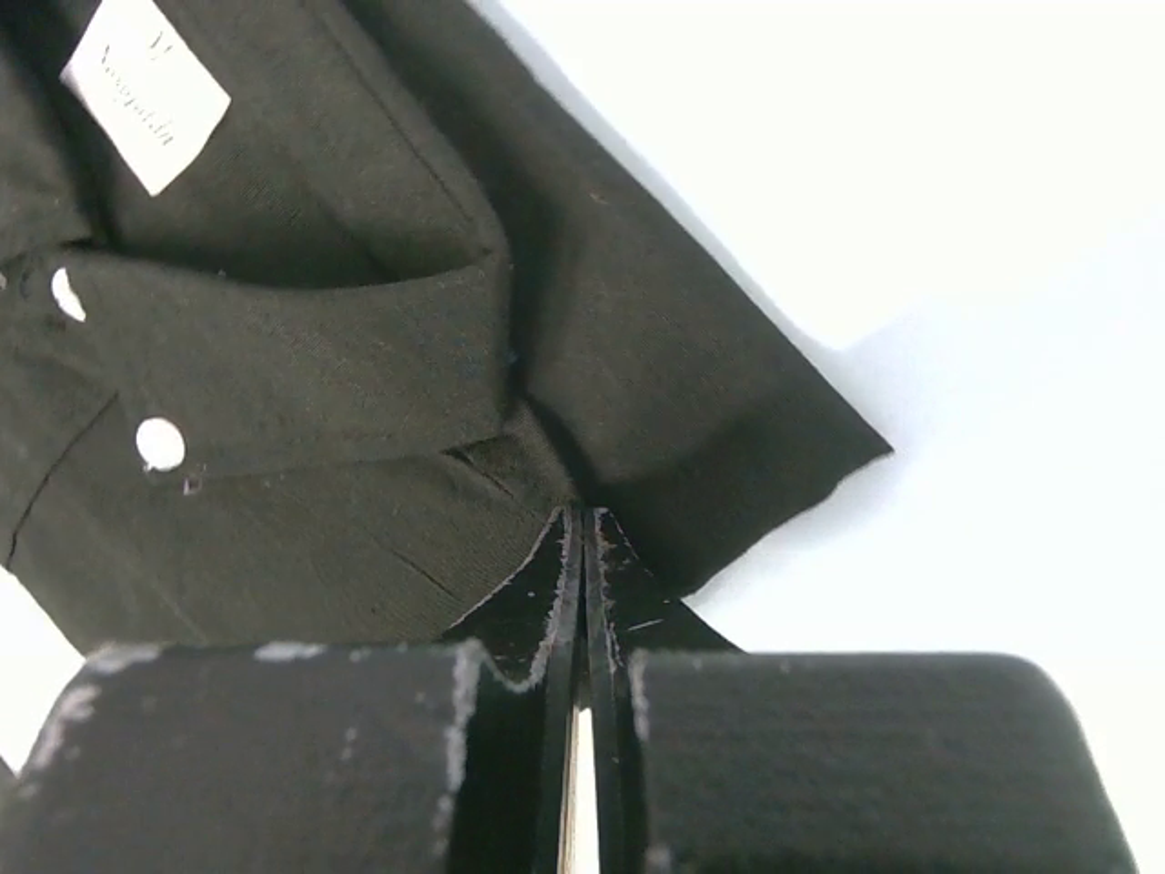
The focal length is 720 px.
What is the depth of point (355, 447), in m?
0.16
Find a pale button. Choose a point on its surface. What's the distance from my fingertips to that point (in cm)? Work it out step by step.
Where the fingertips would meet: pixel (585, 519), depth ≈ 14.9 cm
Pale button: pixel (159, 437), depth ≈ 18.5 cm
Forward = object depth − fingertip depth = 18.5 − 14.9 = 3.6 cm
Right of the fingertips ≈ -11.1 cm
Down from the fingertips ≈ -1.7 cm
Straight-line distance = √(forward² + right² + down²) = √(3.6² + (-11.1)² + (-1.7)²) = 11.8 cm
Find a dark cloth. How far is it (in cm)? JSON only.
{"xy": [419, 326], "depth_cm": 14.3}
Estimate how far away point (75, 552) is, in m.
0.22
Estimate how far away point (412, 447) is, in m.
0.16
